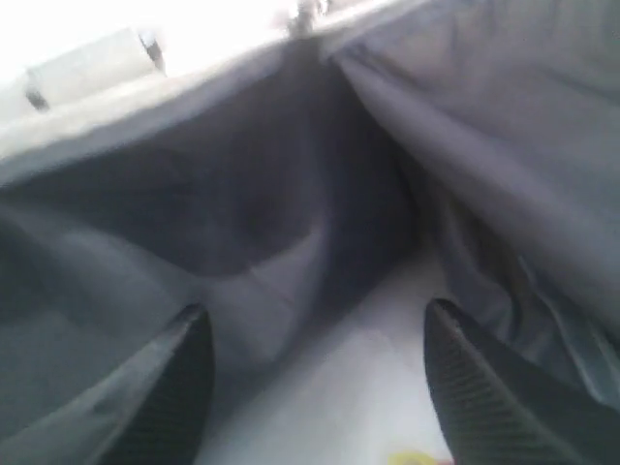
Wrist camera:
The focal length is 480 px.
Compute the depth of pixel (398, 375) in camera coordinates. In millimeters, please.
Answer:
196 millimeters
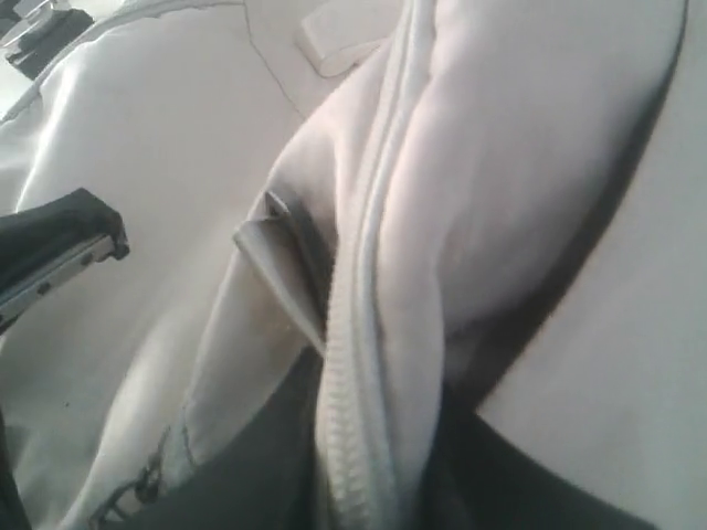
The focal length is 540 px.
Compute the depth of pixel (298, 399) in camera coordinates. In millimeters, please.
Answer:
93 millimeters
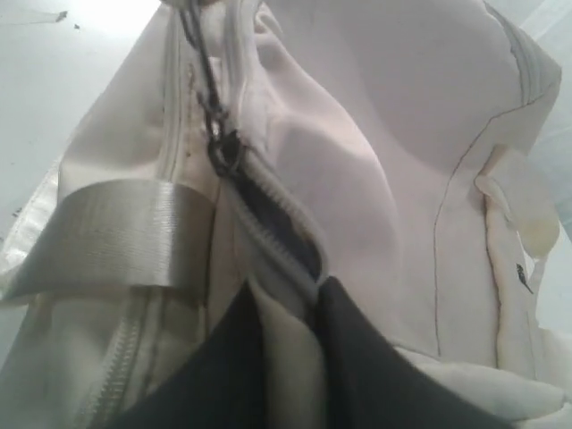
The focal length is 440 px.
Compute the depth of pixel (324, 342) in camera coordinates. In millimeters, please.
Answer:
93 millimeters
